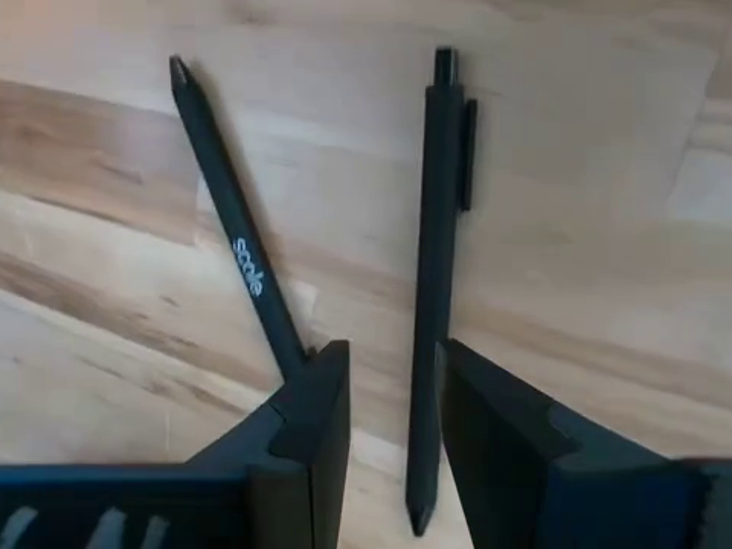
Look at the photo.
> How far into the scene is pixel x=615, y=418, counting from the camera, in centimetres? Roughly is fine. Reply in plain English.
Relative to the camera, pixel x=615, y=418 sits at a depth of 14 cm.
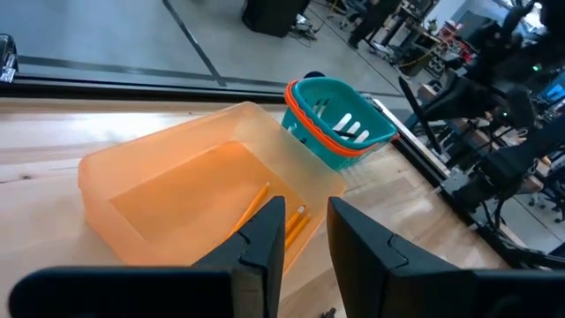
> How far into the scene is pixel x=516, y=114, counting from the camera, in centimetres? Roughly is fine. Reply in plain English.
Relative to the camera, pixel x=516, y=114 sits at a depth of 34 cm.
